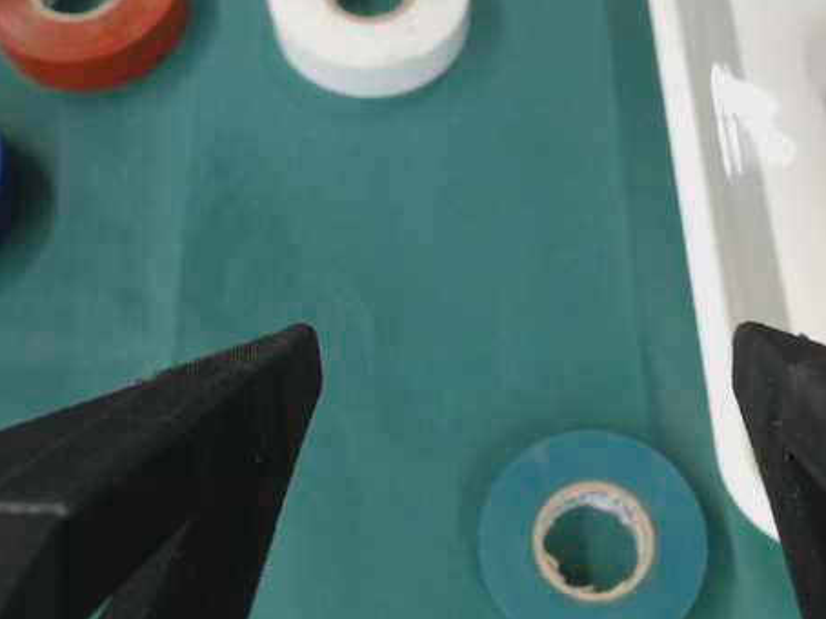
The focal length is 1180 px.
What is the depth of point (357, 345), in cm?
40.1
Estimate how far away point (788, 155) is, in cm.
44.2
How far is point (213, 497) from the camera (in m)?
0.127
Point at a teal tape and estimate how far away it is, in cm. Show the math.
Pixel: (513, 567)
Endpoints: (477, 545), (708, 545)
Apparent size = 708 - 477 = 231 px
True size ≈ 7.1 cm
Depth = focal length · true size / apparent size = 1180 · 7.1 / 231 = 36.3 cm
